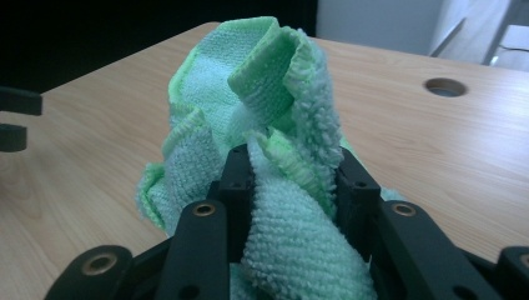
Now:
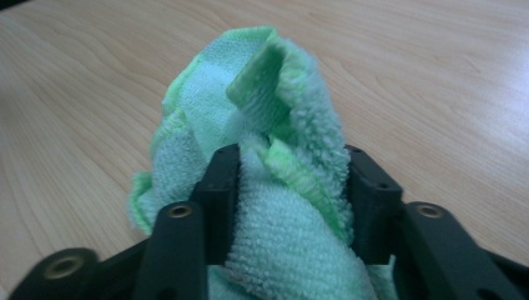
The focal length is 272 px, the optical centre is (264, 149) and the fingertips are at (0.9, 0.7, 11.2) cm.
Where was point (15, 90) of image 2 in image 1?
[49, 151]
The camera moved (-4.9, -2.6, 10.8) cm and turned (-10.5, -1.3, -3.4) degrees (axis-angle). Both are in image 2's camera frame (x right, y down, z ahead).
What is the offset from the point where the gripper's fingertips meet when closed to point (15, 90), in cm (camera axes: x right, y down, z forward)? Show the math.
In image 1: (49, 151)
Lens distortion: small
Without the rotation = (49, 151) rotated by (10.5, 1.3, 3.4) degrees = (56, 88)
Disparity in x = 56 - 15 = 41 px
Pixels from centre = 56 - 264 = -208 px
Depth = (focal length · move right - pixels from centre · move ahead) / disparity = (272 · (-4.9) - (-208) · 10.8) / 41 = (-1332.8 - (-2246.4)) / 41 = 913.6 / 41 = 22.3 cm
Right of the camera ≈ -20.6 cm
Down from the camera ≈ -4.9 cm
From the fingertips = (right, down, depth) - fingertips = (-20.6, -4.9, 22.3) - (0.9, 0.7, 11.2) = (-21.5, -5.6, 11.1) cm
Between the fingers? no
